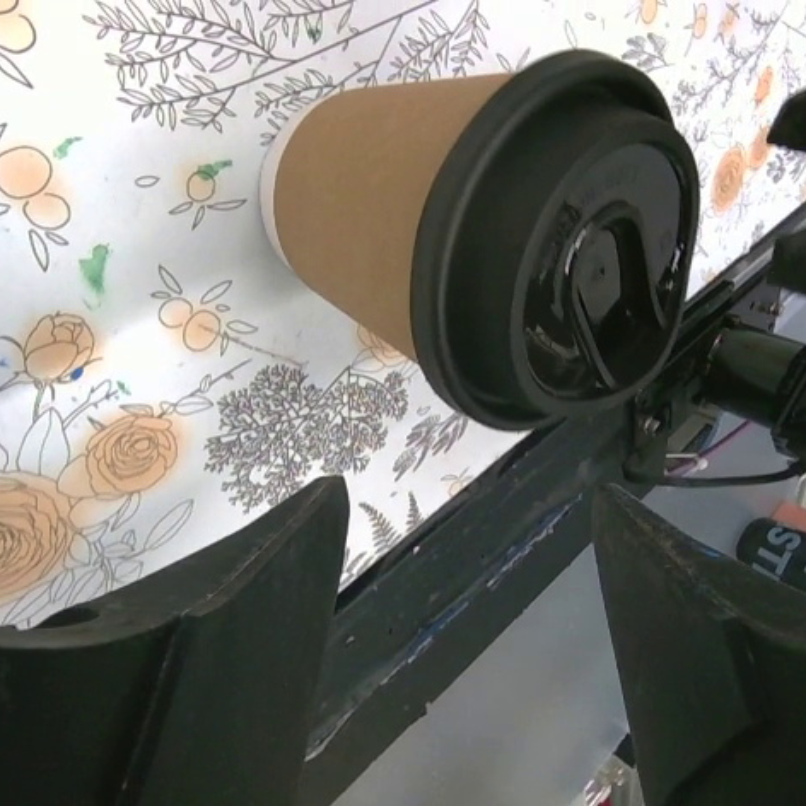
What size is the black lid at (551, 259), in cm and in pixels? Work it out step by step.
Actual size: about 8.4 cm
Endpoints: (525, 427), (585, 52)
Apparent size = sqrt((585 - 525)^2 + (427 - 52)^2) = 380 px
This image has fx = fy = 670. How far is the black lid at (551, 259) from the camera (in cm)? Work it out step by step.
Depth = focal length * actual size / apparent size = 670 * 8.4 / 380 = 14.8 cm
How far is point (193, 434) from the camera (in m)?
0.213
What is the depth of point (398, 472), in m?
0.291
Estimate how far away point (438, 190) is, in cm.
13.2
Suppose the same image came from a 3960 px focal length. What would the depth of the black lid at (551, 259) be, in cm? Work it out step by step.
Depth = focal length * actual size / apparent size = 3960 * 8.4 / 380 = 87.5 cm
